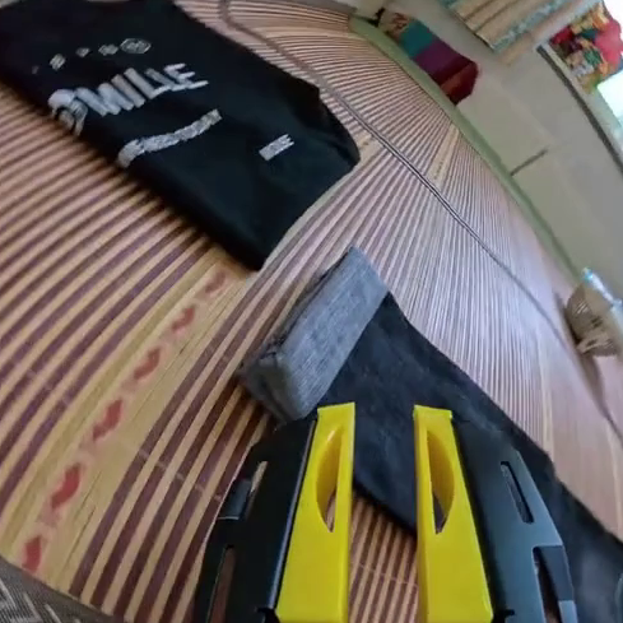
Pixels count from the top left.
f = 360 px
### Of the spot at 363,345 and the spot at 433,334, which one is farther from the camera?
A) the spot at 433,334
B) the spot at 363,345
A

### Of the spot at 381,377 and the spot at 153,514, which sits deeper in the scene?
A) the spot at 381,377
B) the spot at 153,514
A

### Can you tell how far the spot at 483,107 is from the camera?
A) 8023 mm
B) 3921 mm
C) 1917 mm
C

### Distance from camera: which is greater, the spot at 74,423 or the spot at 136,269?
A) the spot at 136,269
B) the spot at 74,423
A

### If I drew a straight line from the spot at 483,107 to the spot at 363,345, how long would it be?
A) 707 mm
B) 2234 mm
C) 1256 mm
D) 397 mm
B

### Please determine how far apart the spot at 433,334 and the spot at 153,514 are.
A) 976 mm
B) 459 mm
B

